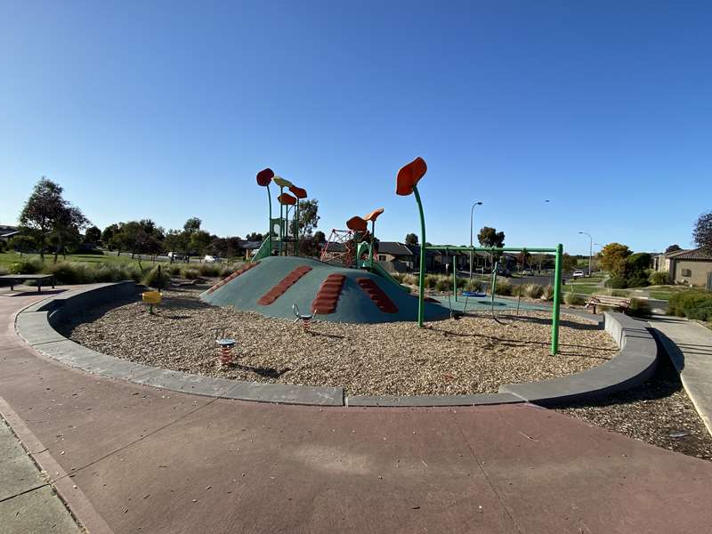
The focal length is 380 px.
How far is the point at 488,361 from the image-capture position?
7188 millimetres

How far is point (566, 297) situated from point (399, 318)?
11932mm

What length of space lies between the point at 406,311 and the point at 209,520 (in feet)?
32.4

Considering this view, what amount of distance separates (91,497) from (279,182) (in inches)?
672

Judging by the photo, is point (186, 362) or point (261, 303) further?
point (261, 303)

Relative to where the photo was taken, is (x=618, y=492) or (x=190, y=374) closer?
(x=618, y=492)

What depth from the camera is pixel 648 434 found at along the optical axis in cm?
440

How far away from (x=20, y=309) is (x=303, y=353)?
365 inches

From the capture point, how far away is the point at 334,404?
478 centimetres

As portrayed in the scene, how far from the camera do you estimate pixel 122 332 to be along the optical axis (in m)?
8.98

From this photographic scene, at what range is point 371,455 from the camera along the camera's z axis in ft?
12.0

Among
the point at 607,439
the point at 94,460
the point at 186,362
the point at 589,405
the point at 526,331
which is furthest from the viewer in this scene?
the point at 526,331

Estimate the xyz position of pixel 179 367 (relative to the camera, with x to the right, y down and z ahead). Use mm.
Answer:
(-3041, 1724, 6477)

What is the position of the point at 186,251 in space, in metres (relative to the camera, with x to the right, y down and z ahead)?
(-25.38, -2.33, 56.31)

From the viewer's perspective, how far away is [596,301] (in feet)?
54.9

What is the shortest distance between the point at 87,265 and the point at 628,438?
79.4ft

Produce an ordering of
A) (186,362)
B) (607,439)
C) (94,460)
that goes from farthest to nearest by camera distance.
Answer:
1. (186,362)
2. (607,439)
3. (94,460)

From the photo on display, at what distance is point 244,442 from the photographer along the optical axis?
12.5 ft

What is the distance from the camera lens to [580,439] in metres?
4.13

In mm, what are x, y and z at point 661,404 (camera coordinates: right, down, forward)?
(4371, 1966, 5379)

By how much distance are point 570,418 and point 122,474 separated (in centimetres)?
488

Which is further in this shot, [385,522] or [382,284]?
[382,284]

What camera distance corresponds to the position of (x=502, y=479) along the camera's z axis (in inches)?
132
